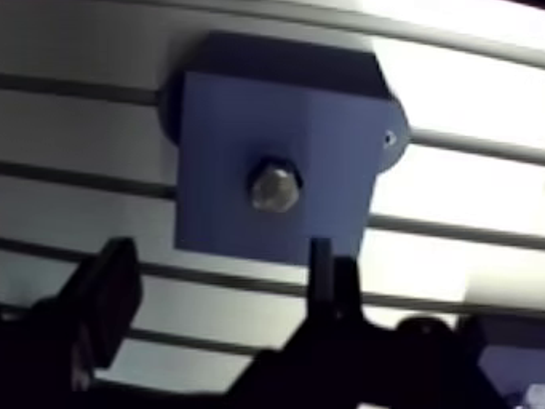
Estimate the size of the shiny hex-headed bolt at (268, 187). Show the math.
True size ≈ 1.8 cm
Edges: (250, 187), (301, 187)
Apparent size = 301 - 250 = 51 px
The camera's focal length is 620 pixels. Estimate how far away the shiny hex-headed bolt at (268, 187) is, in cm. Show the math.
Depth = focal length * true size / apparent size = 620 * 1.8 / 51 = 21.9 cm
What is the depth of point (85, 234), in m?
0.318
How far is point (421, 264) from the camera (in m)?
0.329
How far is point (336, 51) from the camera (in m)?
0.264
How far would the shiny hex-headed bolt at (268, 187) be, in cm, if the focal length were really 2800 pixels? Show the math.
Depth = focal length * true size / apparent size = 2800 * 1.8 / 51 = 98.8 cm
